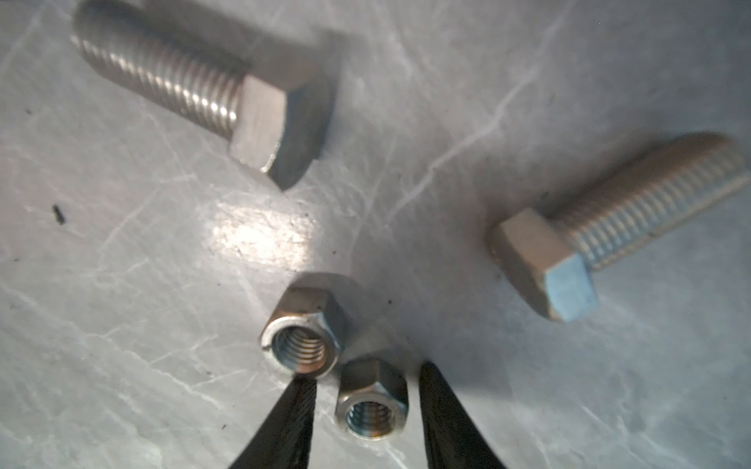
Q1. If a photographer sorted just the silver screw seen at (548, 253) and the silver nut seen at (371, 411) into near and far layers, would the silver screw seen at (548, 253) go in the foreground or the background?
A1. the foreground

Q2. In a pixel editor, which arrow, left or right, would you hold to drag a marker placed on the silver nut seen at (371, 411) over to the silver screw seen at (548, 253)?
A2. right

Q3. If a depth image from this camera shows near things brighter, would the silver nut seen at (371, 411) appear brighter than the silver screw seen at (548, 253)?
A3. no

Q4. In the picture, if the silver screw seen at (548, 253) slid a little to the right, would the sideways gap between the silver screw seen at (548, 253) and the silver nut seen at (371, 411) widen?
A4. yes

